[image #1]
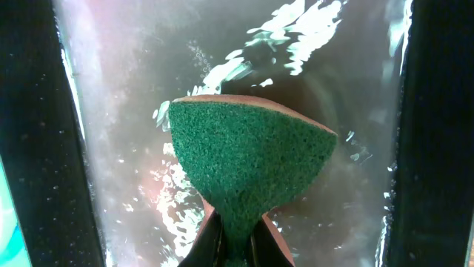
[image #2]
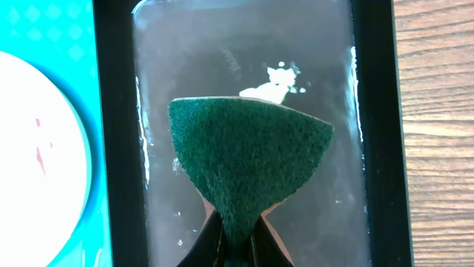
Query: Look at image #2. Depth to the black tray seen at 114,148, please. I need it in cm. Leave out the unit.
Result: 16.9
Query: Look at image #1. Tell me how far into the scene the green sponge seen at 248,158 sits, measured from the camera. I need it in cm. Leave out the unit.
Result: 7.8
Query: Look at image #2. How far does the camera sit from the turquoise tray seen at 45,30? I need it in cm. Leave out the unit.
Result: 20.0
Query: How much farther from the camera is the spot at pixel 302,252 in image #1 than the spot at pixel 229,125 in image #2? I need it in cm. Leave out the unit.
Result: 5.9
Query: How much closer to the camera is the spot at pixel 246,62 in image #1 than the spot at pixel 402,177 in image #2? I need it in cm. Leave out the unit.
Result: 2.9
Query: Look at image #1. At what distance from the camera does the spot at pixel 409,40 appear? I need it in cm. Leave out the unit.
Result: 10.5
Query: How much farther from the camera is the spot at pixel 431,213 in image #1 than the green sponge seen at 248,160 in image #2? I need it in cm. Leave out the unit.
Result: 2.2
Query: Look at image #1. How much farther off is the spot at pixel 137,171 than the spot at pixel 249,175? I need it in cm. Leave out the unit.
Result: 6.5
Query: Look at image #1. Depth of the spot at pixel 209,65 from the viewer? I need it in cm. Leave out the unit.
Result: 12.2
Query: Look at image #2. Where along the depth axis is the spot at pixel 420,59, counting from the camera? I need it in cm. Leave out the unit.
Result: 18.4
